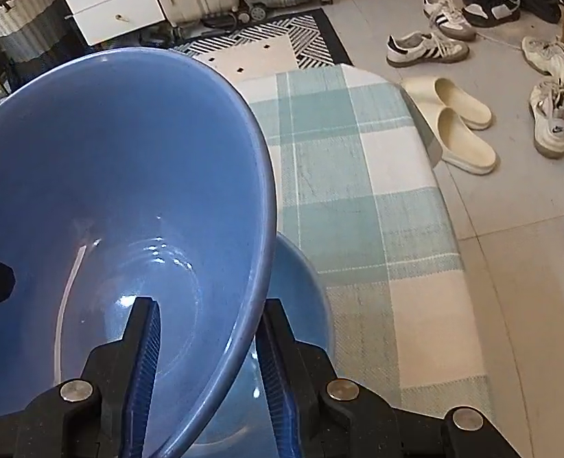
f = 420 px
Of the spot at (x=462, y=337) and the spot at (x=104, y=8), which one is farther from the camera?
Answer:
Of the pair the spot at (x=104, y=8) and the spot at (x=462, y=337), the one farther out is the spot at (x=104, y=8).
What is the Euclidean distance between the spot at (x=331, y=113) and the spot at (x=104, y=8) in mm?
Answer:
Straight-line distance, the spot at (x=331, y=113) to the spot at (x=104, y=8): 1513 mm.
what depth is the spot at (x=219, y=64) at
In mm, please.
Answer:
The spot at (x=219, y=64) sits 1412 mm from the camera.
Does the camera see the spot at (x=336, y=86) at a greater distance than the spot at (x=25, y=301)? True or false?
Answer:
True
Distance between the spot at (x=25, y=301) and the spot at (x=181, y=375) please
In mm, please.
Answer:
A string stretched from the spot at (x=25, y=301) to the spot at (x=181, y=375) would measure 90 mm.
Need the farther of the spot at (x=331, y=113) and the spot at (x=181, y=375) from the camera.
Answer:
Out of the spot at (x=331, y=113) and the spot at (x=181, y=375), the one further from the camera is the spot at (x=331, y=113).
Report the point-to-point distance between the spot at (x=336, y=86) and the spot at (x=462, y=337). In mm, please.
Answer:
Measured in 3D, the distance from the spot at (x=336, y=86) to the spot at (x=462, y=337) is 299 mm.
